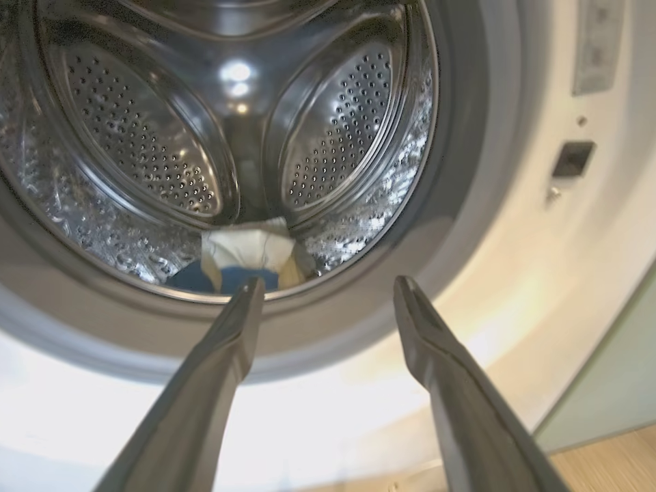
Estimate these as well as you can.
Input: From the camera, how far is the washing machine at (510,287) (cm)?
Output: 24.5 cm
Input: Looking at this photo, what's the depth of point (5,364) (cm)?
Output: 21.0 cm
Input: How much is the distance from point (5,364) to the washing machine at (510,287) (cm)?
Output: 34.9 cm
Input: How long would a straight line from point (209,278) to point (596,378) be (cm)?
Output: 41.5 cm
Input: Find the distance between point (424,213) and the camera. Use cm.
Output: 24.3 cm
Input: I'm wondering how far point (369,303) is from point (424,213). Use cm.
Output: 7.8 cm
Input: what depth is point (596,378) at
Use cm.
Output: 32.4 cm
